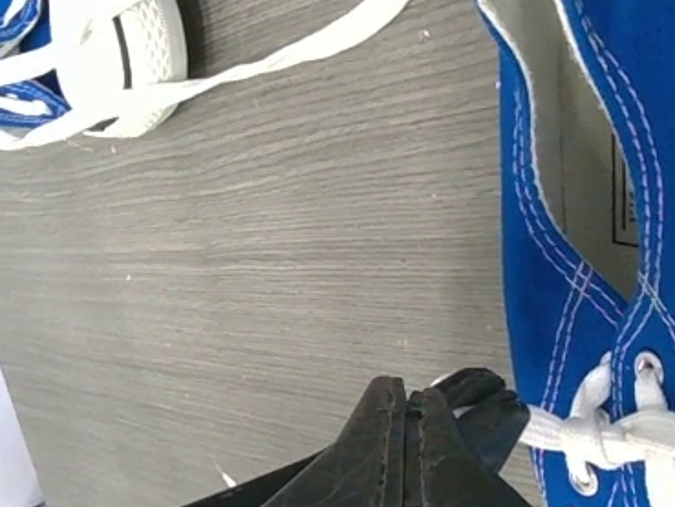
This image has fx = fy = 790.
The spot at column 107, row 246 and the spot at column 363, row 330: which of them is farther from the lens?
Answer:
the spot at column 107, row 246
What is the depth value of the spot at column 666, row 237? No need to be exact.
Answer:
roughly 6 in
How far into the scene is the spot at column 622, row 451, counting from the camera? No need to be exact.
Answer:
roughly 7 in
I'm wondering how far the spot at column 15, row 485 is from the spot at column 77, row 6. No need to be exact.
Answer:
roughly 22 in
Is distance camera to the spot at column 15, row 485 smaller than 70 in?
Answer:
yes
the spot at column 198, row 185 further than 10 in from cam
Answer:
yes
